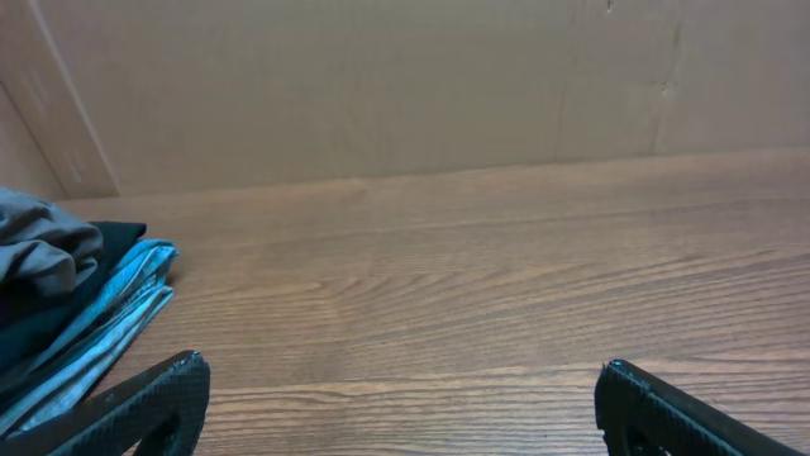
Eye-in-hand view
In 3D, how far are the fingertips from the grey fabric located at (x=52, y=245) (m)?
0.304 m.
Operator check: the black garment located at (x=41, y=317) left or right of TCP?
Left.
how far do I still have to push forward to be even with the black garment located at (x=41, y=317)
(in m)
0.145 m.
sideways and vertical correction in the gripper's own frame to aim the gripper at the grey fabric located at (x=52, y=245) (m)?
Left: 0.242 m and down: 0.060 m.
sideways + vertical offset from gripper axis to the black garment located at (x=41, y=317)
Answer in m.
Left: 0.242 m and down: 0.099 m.
